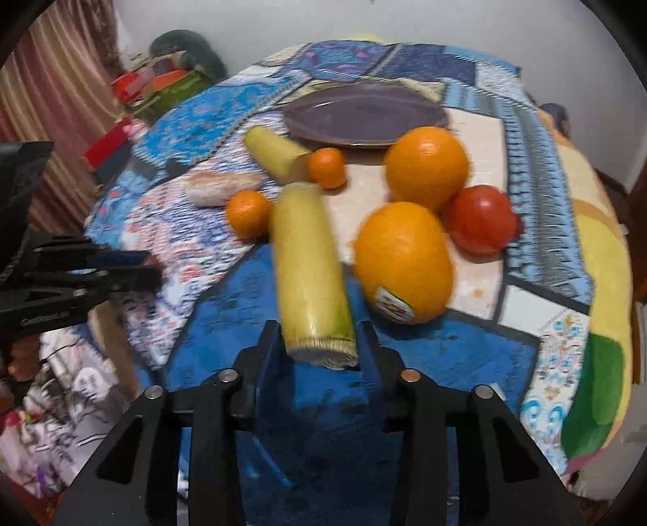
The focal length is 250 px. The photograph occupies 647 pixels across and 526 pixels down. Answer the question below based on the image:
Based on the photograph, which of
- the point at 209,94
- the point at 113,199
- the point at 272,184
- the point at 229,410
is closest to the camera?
the point at 229,410

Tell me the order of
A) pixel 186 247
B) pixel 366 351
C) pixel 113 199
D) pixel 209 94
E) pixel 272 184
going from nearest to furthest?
1. pixel 366 351
2. pixel 186 247
3. pixel 272 184
4. pixel 113 199
5. pixel 209 94

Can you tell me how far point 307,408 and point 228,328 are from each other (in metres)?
0.06

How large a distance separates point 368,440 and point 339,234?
0.419ft

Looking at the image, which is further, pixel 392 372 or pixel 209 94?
pixel 209 94

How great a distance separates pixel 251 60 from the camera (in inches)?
43.22

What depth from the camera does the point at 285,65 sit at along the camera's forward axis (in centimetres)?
42.2

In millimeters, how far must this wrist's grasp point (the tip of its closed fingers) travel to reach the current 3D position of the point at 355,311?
26

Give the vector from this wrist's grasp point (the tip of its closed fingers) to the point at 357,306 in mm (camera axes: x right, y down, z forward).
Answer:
(22, -15, 11)

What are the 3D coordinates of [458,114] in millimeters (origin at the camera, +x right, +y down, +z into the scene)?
(187, -201, 244)

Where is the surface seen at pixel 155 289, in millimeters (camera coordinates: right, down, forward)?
(-118, 15, 156)

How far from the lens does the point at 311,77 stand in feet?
1.21

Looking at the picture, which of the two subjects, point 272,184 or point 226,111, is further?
point 226,111

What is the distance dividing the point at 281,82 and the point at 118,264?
1.255 feet

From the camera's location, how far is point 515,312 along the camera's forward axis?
0.12m

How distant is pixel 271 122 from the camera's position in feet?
0.93

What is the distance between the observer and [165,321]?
0.14 metres

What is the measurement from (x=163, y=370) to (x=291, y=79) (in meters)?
0.46

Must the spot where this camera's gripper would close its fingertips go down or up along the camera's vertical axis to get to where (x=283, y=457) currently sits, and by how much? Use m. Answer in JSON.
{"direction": "down", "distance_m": 0.052}

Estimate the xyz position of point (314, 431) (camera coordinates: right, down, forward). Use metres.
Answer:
(-0.001, 0.073, 0.095)

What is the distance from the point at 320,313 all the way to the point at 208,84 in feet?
5.87

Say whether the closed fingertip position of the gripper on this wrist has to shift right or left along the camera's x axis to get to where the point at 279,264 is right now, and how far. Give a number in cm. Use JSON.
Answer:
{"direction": "left", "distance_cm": 1.9}

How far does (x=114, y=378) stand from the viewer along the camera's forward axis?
129 millimetres

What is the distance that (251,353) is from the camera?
8.5cm

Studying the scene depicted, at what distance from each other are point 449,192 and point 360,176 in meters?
0.08

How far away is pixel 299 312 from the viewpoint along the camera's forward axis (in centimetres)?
9.8

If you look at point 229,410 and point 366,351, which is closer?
point 229,410
